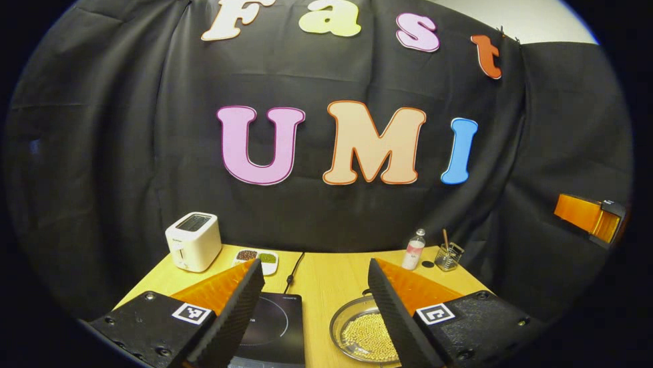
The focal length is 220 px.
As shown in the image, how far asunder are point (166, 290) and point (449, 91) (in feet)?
4.044

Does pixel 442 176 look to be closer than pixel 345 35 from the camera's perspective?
No

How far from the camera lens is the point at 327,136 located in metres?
0.665

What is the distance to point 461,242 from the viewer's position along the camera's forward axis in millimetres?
870

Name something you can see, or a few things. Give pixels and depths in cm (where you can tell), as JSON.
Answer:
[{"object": "white toaster", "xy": [193, 241], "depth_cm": 52.2}, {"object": "table", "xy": [323, 276], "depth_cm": 65.4}, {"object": "shallow metal pot", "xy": [364, 335]}, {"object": "glass holder", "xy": [448, 256]}, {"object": "small bottle", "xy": [413, 251], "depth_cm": 66.4}, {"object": "black induction cooktop", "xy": [273, 330]}]

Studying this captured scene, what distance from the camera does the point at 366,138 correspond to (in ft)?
2.170

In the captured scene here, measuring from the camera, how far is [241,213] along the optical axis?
736 millimetres

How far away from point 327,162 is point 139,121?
737 millimetres

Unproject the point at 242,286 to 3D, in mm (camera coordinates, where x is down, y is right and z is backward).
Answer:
(69, -47, -104)

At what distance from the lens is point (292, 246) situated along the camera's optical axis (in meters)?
0.785

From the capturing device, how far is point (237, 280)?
4.39 inches

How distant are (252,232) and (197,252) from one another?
0.820 ft

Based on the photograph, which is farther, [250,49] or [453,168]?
[453,168]

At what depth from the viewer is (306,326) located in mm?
426

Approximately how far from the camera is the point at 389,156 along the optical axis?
2.286ft

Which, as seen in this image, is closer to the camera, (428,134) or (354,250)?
(428,134)

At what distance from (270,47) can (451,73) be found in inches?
27.31

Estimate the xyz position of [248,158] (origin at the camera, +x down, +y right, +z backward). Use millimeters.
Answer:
(-93, -263, -676)
